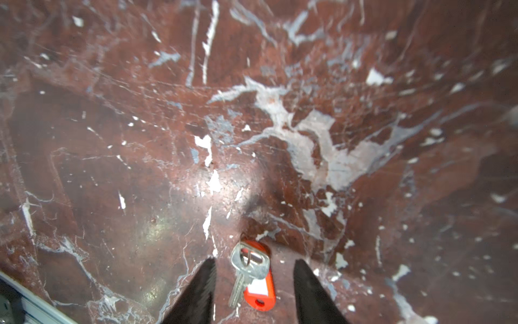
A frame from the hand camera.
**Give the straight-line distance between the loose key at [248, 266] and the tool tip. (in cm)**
2.2

